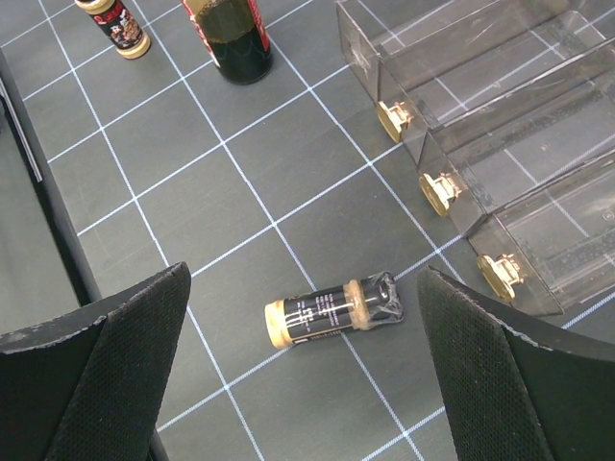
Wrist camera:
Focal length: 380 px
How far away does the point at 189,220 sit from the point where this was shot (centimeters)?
37.3 centimeters

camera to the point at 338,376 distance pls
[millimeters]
310 millimeters

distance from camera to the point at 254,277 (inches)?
13.6 inches

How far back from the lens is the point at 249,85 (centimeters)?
41.0 centimeters

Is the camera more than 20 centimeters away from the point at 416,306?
Yes

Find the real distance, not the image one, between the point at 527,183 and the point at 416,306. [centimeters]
14.9 centimeters

